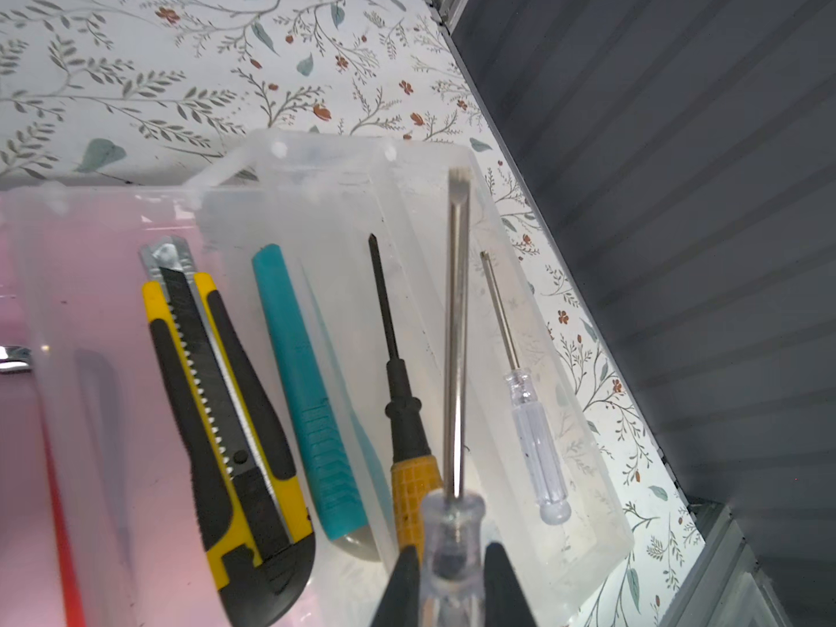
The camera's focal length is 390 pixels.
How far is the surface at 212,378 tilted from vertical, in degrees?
86

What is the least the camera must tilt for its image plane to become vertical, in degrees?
54

